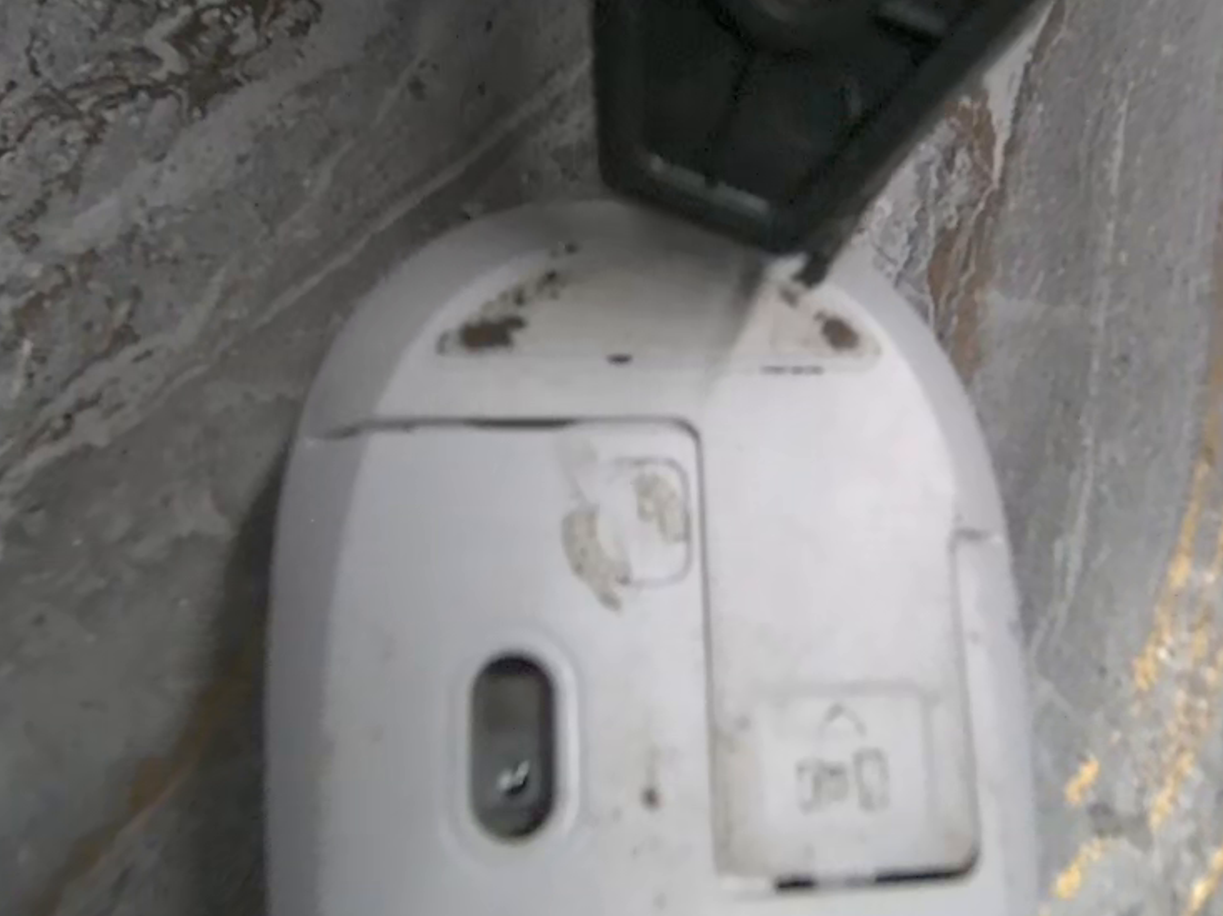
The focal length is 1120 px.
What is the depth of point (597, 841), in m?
0.076
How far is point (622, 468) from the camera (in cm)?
8.2
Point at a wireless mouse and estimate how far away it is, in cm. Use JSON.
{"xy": [655, 840], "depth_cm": 7.6}
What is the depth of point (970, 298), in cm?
13.3
